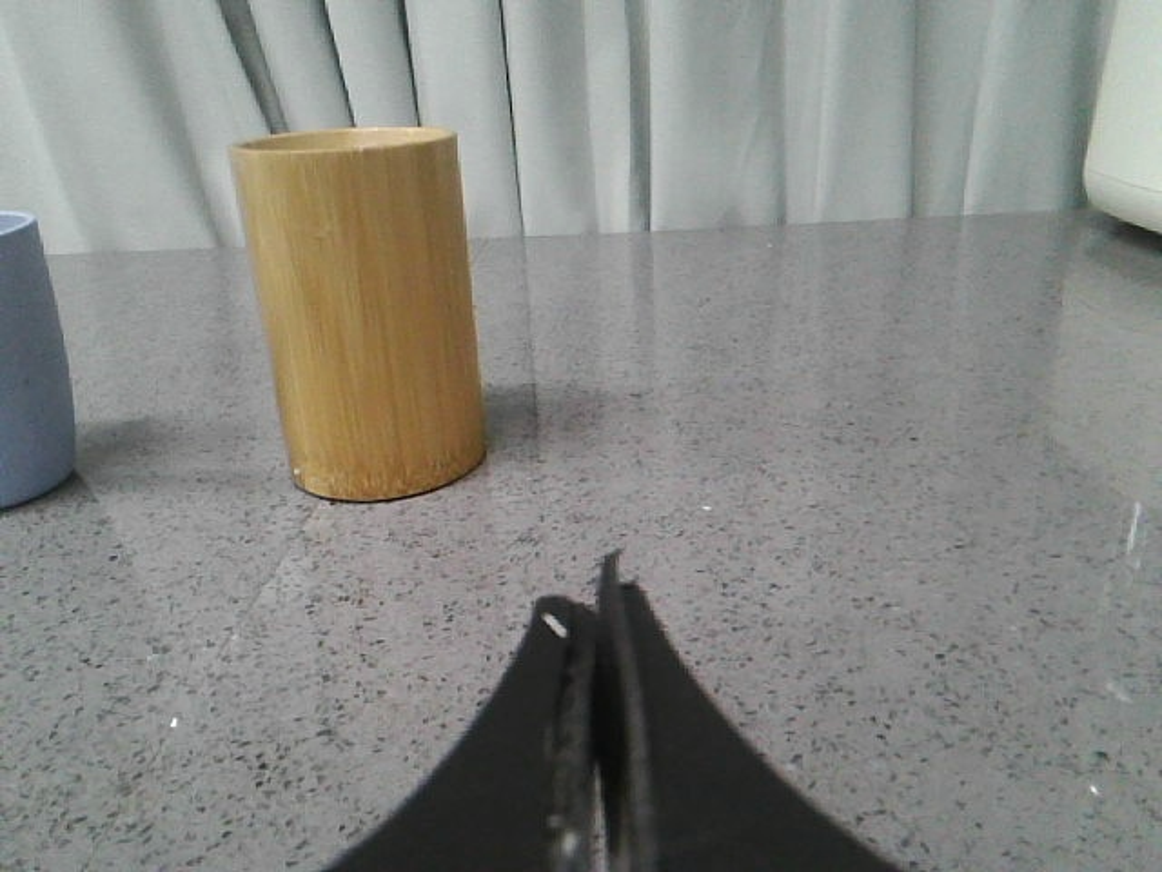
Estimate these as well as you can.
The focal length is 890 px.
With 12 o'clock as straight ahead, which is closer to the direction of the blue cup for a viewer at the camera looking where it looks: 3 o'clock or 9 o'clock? 9 o'clock.
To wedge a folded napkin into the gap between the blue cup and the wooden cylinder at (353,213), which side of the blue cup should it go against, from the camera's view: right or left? Right.
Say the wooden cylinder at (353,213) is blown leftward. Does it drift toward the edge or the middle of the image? The edge.
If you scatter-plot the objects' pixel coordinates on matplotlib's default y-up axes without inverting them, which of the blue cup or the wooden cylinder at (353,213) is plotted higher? The blue cup.
